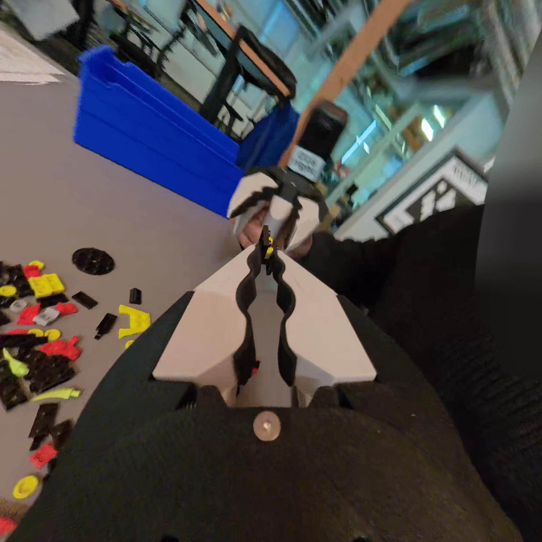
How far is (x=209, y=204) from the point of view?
442mm

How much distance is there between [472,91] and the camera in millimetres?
2484

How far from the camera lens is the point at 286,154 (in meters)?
2.549

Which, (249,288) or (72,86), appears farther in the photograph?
(72,86)

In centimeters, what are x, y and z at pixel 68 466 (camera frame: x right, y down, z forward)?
(-4.2, 4.1, 4.7)

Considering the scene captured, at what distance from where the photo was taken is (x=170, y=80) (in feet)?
16.272

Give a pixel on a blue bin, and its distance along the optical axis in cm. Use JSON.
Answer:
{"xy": [146, 132], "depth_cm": 32.6}

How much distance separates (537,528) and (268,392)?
19.8 cm

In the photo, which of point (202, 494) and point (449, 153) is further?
point (449, 153)

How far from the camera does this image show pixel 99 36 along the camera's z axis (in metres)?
3.265

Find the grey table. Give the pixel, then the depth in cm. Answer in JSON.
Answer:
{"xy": [132, 205], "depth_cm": 30.6}

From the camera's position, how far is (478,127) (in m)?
2.453

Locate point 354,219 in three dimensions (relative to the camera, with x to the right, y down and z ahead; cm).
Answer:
(115.0, -70.6, 311.4)

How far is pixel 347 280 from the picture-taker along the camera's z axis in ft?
1.299

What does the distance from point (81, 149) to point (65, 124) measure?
6.2 centimetres

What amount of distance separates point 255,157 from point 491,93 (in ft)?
8.432

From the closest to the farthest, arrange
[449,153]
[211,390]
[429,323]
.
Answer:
[211,390], [429,323], [449,153]

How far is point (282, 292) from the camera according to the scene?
0.104 meters

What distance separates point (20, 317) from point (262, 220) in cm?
22.9
